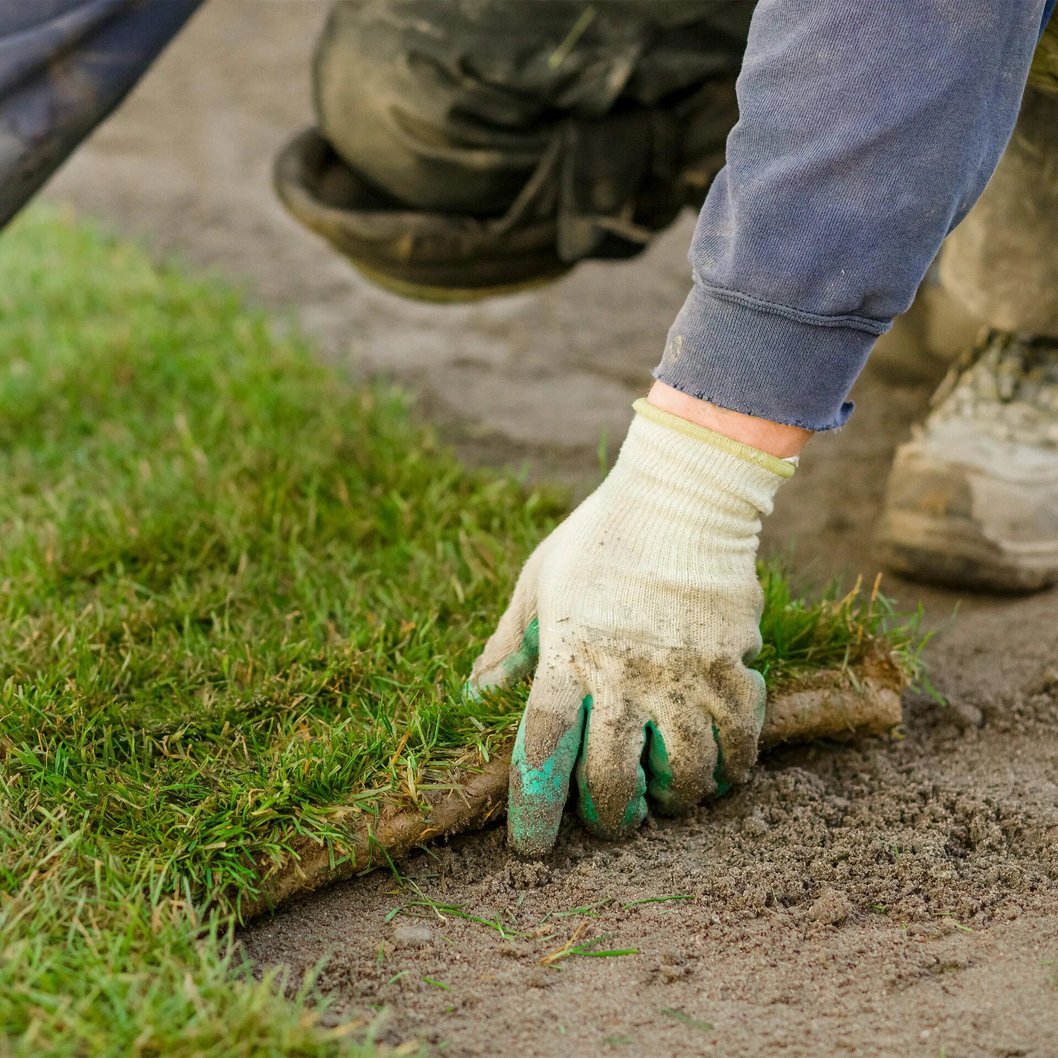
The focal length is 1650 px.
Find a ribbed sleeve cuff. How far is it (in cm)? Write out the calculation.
Pixel: (766, 357)
Endpoints: (667, 342), (859, 371)
Apparent size = √((859 - 667)² + (371 - 342)²) = 194 px
Real size ≈ 8.3 cm
Depth = focal length × real size / apparent size = 1650 × 8.3 / 194 = 70.6 cm
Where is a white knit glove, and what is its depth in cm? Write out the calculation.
Pixel: (639, 635)
Endpoints: (544, 851), (702, 428)
Apparent size = √((702 - 544)² + (851 - 428)²) = 452 px
Real size ≈ 20.2 cm
Depth = focal length × real size / apparent size = 1650 × 20.2 / 452 = 73.7 cm
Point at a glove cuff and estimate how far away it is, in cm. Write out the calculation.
Pixel: (714, 439)
Endpoints: (632, 405), (793, 473)
Apparent size = √((793 - 632)² + (473 - 405)²) = 175 px
Real size ≈ 7.6 cm
Depth = focal length × real size / apparent size = 1650 × 7.6 / 175 = 71.7 cm
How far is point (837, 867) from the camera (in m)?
0.727
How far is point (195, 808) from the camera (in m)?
0.723
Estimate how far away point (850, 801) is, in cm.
77.8
